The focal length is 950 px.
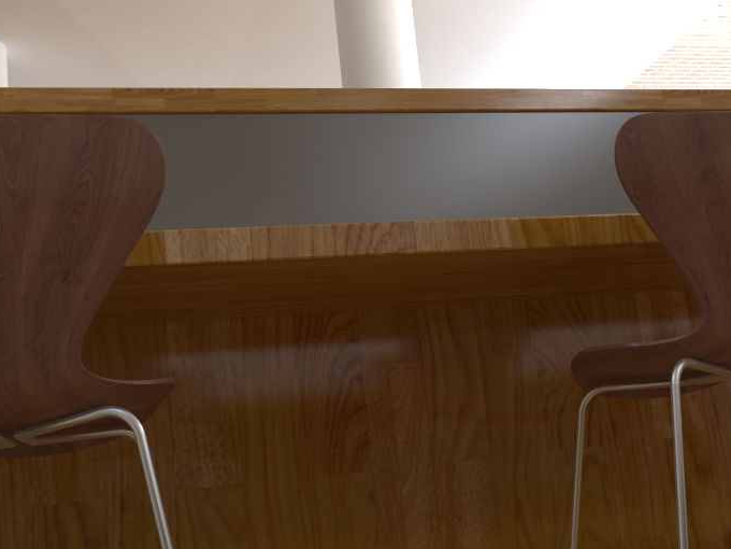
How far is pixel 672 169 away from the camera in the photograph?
1257 mm

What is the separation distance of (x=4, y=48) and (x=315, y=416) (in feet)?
20.9

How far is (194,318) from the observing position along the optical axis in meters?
1.72

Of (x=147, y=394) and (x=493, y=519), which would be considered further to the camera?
(x=493, y=519)

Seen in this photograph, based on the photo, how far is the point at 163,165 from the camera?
3.70 feet

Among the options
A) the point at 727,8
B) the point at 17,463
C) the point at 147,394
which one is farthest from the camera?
the point at 727,8

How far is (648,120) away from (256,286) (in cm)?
64

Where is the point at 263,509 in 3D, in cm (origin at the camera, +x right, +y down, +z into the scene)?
(-18, 42, 170)

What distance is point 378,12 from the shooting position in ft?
16.8

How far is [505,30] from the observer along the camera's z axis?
258 inches

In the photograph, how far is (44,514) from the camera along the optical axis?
64.0 inches

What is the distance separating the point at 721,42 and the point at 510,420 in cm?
405

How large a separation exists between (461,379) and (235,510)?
486mm

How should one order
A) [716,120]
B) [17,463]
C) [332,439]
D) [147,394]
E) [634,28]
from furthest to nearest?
[634,28] > [332,439] > [17,463] > [716,120] > [147,394]

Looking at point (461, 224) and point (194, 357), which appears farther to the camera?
point (194, 357)

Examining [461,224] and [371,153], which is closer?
[461,224]

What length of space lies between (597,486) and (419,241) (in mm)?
742

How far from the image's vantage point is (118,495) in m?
1.65

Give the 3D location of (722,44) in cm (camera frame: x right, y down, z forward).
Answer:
(196, -126, 517)

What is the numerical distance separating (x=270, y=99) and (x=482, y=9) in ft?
15.4

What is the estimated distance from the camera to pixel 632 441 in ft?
6.13

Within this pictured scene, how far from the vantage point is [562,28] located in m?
6.50

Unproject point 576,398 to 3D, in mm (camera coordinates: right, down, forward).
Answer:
(419, 246, 1863)
